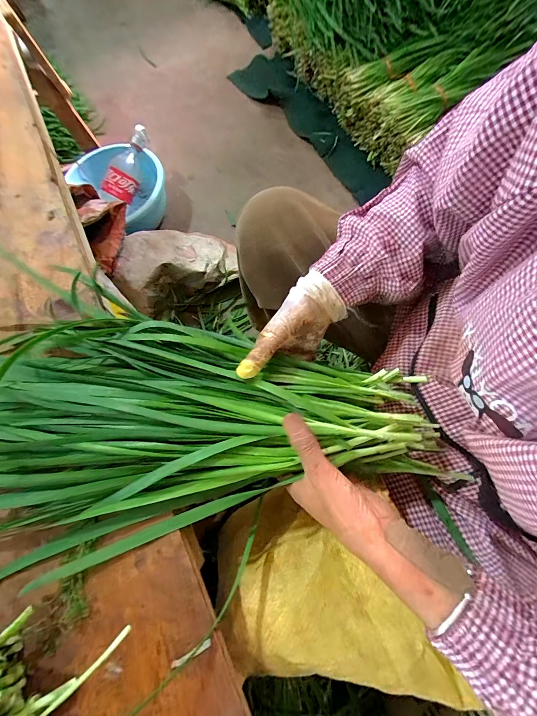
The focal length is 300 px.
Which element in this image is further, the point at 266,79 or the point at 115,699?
the point at 266,79

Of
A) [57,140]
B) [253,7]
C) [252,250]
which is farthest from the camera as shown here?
[253,7]

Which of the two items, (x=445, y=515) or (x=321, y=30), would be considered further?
(x=321, y=30)

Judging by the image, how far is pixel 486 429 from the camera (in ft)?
0.725

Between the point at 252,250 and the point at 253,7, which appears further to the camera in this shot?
the point at 253,7

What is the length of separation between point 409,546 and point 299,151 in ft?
3.517

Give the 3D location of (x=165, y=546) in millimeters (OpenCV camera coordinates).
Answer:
(-90, 165, 271)

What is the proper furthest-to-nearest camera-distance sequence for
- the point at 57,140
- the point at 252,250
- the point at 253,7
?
the point at 253,7
the point at 57,140
the point at 252,250

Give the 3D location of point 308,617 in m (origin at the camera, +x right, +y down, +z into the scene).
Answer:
(0.036, 0.234, 0.281)

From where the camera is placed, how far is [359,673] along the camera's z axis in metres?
0.274

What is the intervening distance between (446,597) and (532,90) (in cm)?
31.5

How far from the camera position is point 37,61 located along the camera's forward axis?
2.156 ft

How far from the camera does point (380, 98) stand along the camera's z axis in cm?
77.2

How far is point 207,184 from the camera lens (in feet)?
3.160

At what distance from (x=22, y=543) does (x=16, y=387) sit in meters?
0.141

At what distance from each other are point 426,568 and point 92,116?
1.398m

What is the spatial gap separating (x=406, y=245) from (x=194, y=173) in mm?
888

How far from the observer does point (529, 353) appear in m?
0.161

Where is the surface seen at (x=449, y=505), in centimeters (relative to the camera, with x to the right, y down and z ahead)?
(18.4, 14.9, 31.2)

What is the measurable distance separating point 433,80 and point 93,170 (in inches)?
36.77

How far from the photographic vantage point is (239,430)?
271 mm

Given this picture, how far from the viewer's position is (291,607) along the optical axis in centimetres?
28.4

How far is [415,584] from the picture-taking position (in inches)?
8.04
